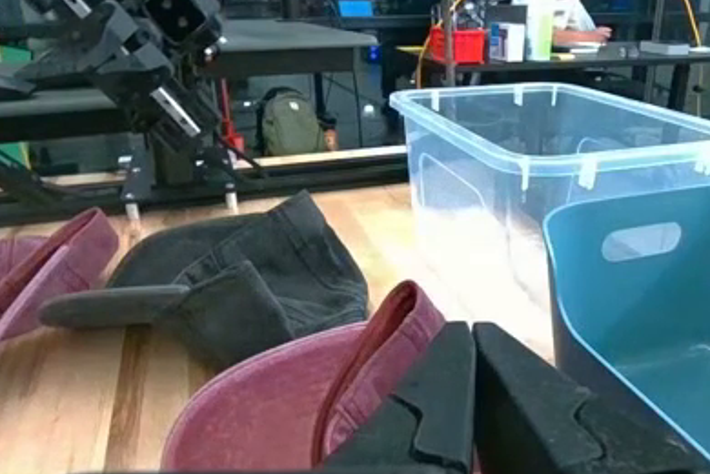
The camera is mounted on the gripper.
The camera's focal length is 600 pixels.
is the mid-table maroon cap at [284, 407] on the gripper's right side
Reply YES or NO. NO
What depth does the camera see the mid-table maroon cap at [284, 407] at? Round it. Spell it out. Thirty-two centimetres
